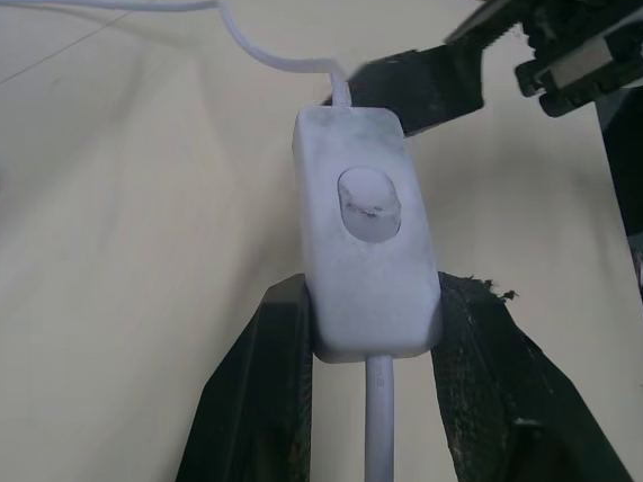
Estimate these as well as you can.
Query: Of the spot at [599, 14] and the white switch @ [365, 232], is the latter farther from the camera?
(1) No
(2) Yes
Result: 1
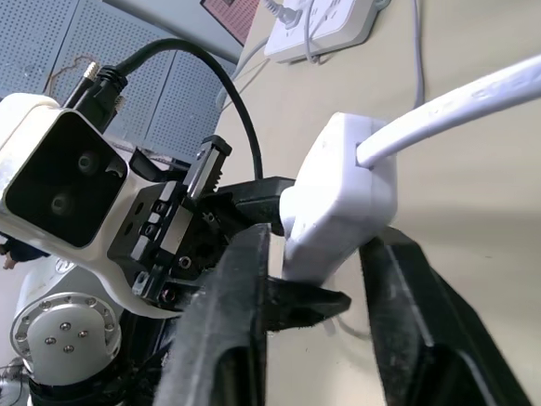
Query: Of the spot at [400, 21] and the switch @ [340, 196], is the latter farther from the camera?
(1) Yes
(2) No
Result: 2
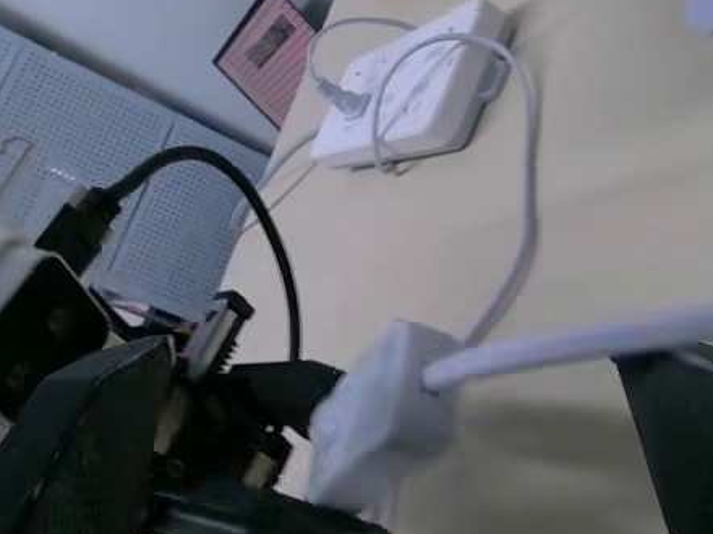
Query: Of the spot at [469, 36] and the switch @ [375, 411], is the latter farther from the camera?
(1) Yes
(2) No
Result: 2
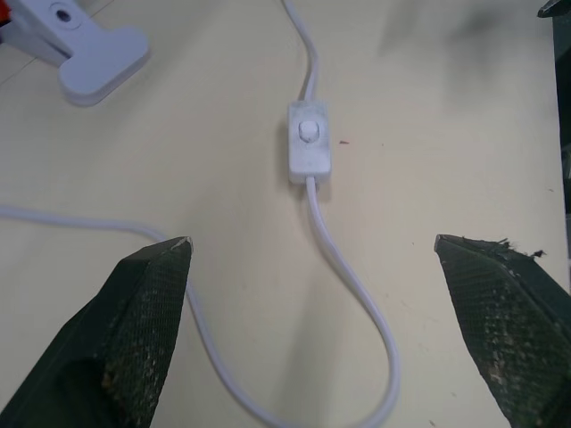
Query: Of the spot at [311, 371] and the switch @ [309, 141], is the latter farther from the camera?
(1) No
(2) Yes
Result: 2
